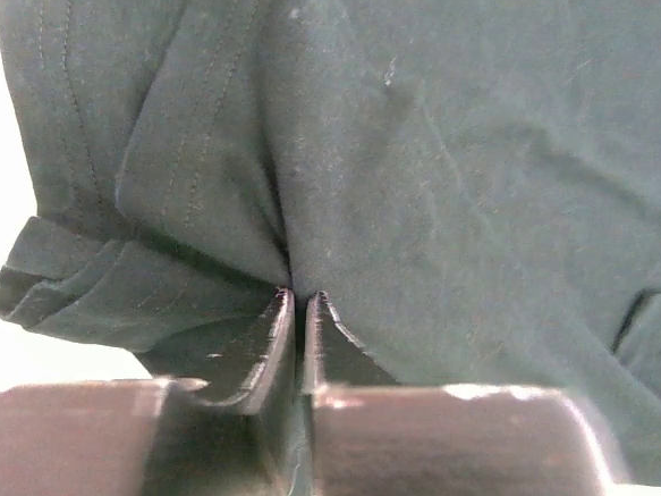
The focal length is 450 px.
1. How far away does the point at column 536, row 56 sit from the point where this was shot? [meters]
Seen from the camera, the point at column 536, row 56 lies at a depth of 0.224 m.
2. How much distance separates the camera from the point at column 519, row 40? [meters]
Seen from the camera, the point at column 519, row 40 lies at a depth of 0.217 m.
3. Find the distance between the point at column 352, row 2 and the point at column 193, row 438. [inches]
distance from the point at column 352, row 2 to the point at column 193, row 438 is roughly 6.8 in
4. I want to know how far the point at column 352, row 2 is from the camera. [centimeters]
The estimated depth of the point at column 352, row 2 from the camera is 16.8 cm.
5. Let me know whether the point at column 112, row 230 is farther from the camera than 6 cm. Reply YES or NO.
YES
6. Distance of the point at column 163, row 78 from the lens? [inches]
The point at column 163, row 78 appears at a camera distance of 5.1 in.
